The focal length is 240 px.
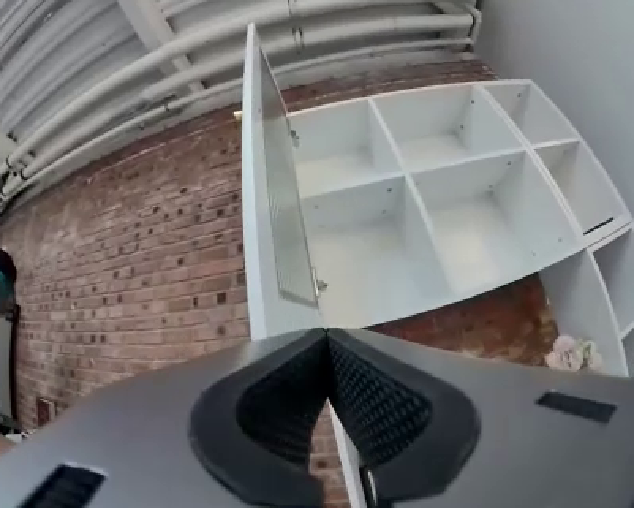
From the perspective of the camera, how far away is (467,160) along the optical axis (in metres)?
0.532

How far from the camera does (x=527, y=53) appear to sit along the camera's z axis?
0.712 m

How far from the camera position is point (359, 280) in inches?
28.28

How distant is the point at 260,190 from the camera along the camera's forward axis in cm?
25.9

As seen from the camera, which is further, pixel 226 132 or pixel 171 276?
pixel 226 132

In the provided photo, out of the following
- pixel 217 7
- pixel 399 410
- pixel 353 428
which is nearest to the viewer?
pixel 399 410

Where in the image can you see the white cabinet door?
(271,185)

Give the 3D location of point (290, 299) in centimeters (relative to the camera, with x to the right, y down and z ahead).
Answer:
(-3.2, 5.5, 28.5)

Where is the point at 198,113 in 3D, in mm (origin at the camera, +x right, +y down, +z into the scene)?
(-756, -850, 1246)

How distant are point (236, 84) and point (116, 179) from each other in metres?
0.957

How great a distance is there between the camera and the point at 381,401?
7.6 cm

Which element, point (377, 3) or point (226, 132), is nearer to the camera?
point (377, 3)

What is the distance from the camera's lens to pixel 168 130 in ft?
4.150

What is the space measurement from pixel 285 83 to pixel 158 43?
0.788m

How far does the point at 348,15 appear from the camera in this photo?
3.163 feet

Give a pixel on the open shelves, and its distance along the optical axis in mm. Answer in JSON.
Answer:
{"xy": [457, 185], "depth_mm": 642}

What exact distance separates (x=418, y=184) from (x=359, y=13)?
4.152ft

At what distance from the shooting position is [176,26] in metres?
0.947

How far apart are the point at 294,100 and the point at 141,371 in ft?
4.851
